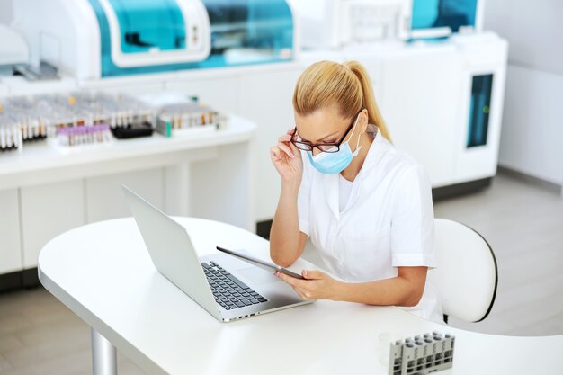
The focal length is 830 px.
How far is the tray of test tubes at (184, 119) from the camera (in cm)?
341.0
